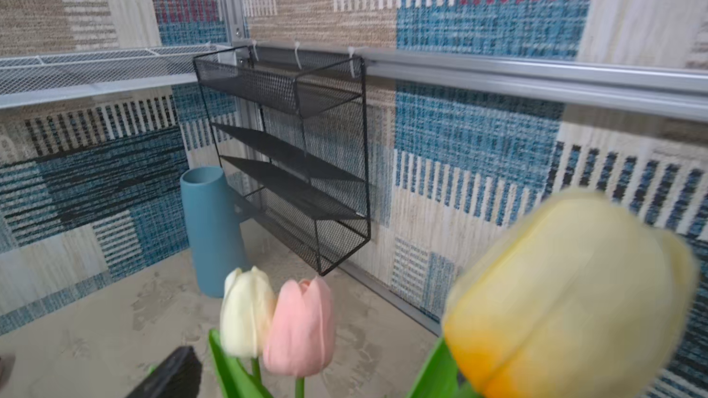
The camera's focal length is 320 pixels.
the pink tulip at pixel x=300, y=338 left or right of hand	Left
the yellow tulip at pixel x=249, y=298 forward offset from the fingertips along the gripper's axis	2.5 in
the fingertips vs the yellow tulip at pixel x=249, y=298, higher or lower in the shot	Lower
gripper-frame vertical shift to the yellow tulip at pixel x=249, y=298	1.5 in down
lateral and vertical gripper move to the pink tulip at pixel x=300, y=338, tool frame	0.5 in left, 1.7 in down
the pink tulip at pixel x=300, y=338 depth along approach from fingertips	1.8 in
